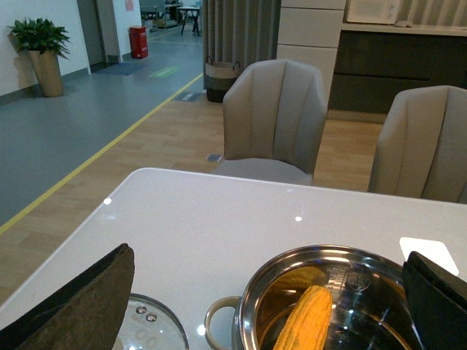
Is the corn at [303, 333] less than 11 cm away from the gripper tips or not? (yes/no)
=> No.
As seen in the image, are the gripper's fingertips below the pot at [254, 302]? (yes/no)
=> No.
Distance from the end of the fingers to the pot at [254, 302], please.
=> 27.4 cm.
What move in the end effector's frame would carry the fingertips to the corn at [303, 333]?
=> Right 5.9 cm, down 22.6 cm, forward 13.8 cm.
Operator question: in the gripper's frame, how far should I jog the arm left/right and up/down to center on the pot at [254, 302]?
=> Right 1.0 cm, down 21.6 cm.
